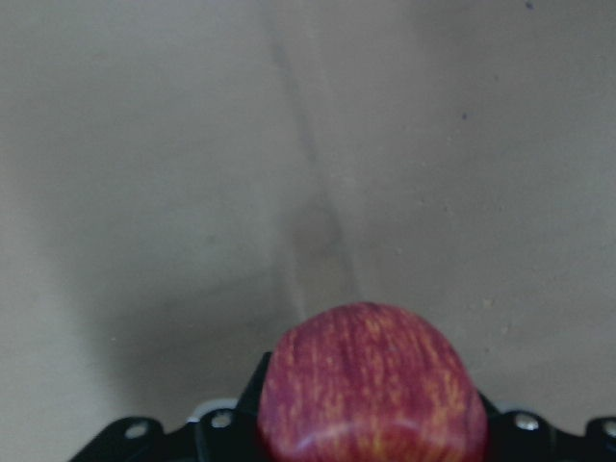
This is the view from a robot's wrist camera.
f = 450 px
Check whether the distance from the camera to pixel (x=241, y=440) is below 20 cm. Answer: Yes.
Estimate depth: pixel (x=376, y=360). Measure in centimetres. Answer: I'd say 11.3 cm.
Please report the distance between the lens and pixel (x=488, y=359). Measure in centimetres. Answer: The camera is 17.8 cm from pixel (x=488, y=359).
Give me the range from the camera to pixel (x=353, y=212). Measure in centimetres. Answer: Close to 17.1 cm.
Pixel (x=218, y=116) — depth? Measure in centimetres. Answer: Depth: 16.8 cm.
